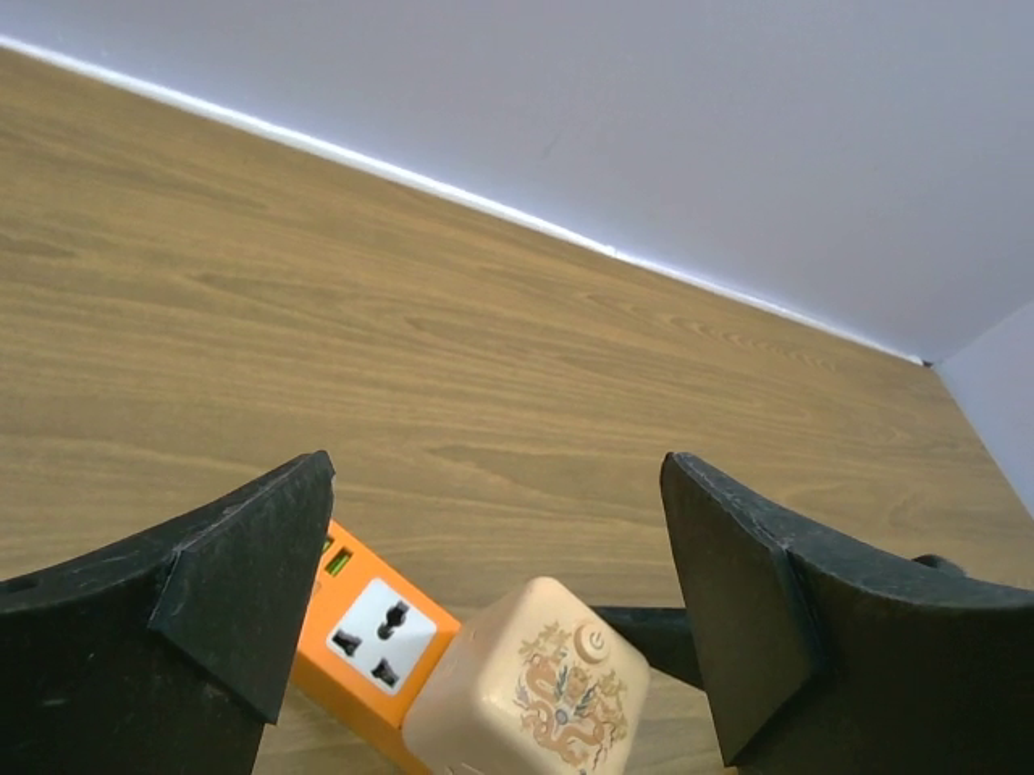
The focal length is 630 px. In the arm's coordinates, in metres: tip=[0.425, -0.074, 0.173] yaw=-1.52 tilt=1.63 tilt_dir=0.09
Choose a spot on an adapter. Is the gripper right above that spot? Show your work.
Adapter: at (375, 633)
Spot straight below the gripper: (340, 650)
Gap right in the image ~ 0.012 m
Gap up in the image ~ 0.009 m
Image right, in the arm's axes = (cos(yaw), sin(yaw)) = (cos(-1.52), sin(-1.52)) = (0.051, -0.999)
Image up, in the arm's axes = (-sin(yaw), cos(yaw)) = (0.999, 0.051)
Move = gap right * image right + gap up * image up = 0.012 * (0.051, -0.999) + 0.009 * (0.999, 0.051) = (0.010, -0.012) m
New position = tip + move = (0.425, -0.074) + (0.010, -0.012) = (0.435, -0.086) m
Distance to move = sqrt(0.010**2 + (-0.012)**2) = 0.016 m
Lined up (within 0.02 m)? 0.016 < 0.02, so yes
